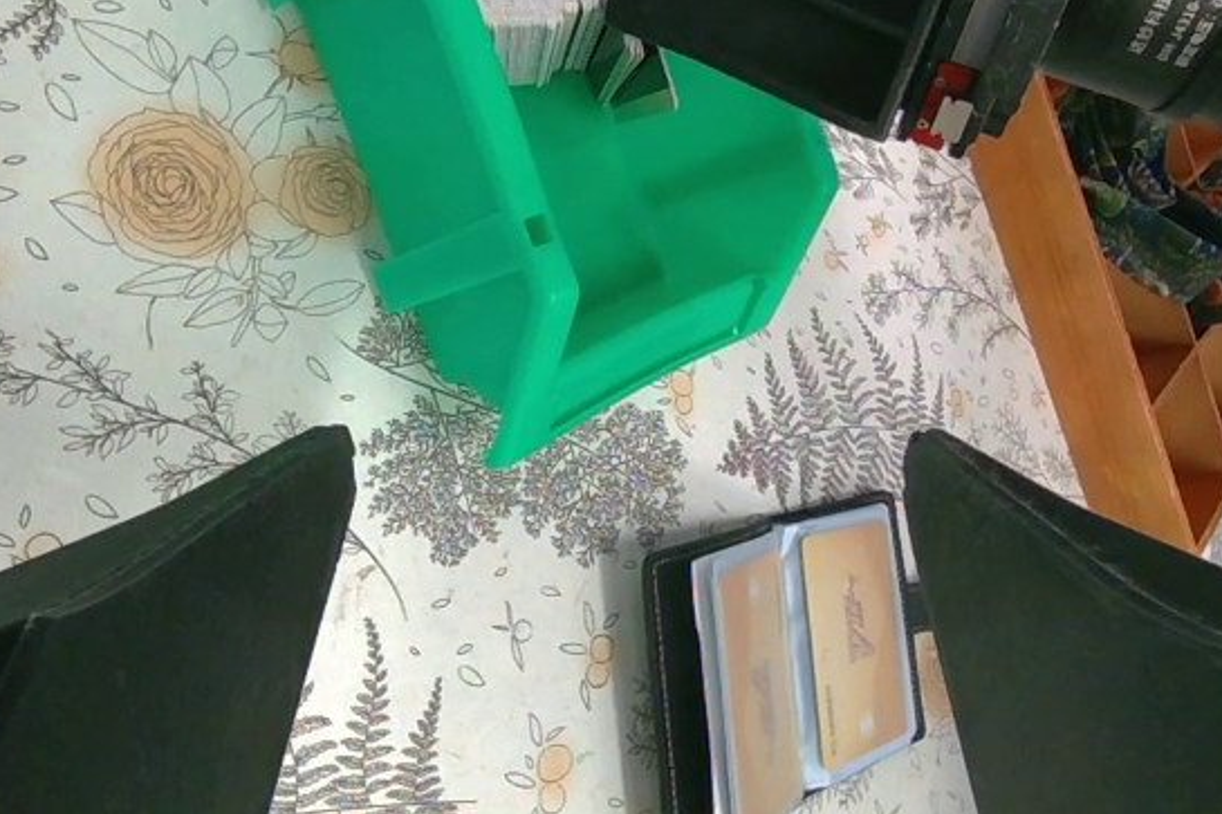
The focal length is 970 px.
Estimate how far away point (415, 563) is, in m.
0.271
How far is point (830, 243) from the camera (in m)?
0.420
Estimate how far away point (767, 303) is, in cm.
32.3
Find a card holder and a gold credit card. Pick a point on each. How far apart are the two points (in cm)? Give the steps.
Card holder: at (689, 761), depth ≈ 29.8 cm
Gold credit card: at (866, 718), depth ≈ 36.8 cm
Difference across the image ≈ 7.3 cm
Depth difference = 36.8 − 29.8 = 7.0 cm
Straight-line distance = √(difference across the image² + depth difference²) = √(7.3² + 7.0²) = 10.1 cm
